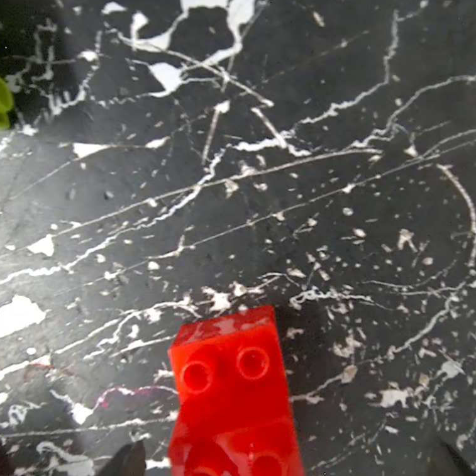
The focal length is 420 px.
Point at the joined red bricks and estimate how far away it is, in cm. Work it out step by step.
Location: (241, 444)
Edge pixels: (168, 456), (296, 432)
Apparent span = sqrt((296 - 168)^2 + (456 - 432)^2) = 130 px
Actual span: about 3.3 cm
Depth = focal length * actual span / apparent span = 420 * 3.3 / 130 = 10.7 cm
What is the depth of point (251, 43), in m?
0.133
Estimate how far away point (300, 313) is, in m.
0.143
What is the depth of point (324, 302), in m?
0.143
